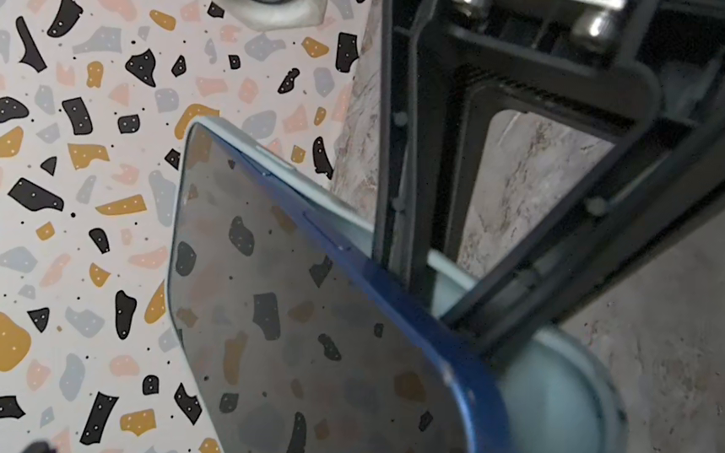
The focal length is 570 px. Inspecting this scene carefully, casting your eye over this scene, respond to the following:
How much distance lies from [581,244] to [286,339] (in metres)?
0.06

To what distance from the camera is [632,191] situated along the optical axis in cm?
9.1

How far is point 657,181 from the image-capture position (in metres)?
0.09

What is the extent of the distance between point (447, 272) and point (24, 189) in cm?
61.1

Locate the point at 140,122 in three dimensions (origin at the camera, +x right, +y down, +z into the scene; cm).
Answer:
(-27.1, -11.6, 64.8)

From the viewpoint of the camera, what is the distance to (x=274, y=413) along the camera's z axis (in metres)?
0.13

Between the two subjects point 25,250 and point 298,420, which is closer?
point 298,420

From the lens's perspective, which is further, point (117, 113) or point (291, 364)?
point (117, 113)

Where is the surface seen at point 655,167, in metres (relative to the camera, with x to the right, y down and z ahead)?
(0.040, -0.008, 0.088)

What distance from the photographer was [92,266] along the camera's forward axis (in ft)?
2.03

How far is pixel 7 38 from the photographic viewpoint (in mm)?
567

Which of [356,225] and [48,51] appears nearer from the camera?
[356,225]

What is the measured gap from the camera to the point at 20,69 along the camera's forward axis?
57.5 centimetres

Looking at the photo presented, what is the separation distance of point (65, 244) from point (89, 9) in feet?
0.86

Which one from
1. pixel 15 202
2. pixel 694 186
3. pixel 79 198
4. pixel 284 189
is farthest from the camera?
pixel 79 198

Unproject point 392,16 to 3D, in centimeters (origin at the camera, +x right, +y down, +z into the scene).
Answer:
(0.5, -3.7, 10.7)

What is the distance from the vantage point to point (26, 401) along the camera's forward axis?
58.2 centimetres

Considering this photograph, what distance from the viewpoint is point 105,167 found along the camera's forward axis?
626 millimetres

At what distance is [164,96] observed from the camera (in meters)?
0.66

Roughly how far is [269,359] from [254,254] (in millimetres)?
23

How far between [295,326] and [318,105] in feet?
2.23

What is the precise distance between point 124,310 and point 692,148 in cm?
64.8

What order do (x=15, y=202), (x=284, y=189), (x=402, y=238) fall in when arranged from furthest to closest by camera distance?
(x=15, y=202)
(x=284, y=189)
(x=402, y=238)
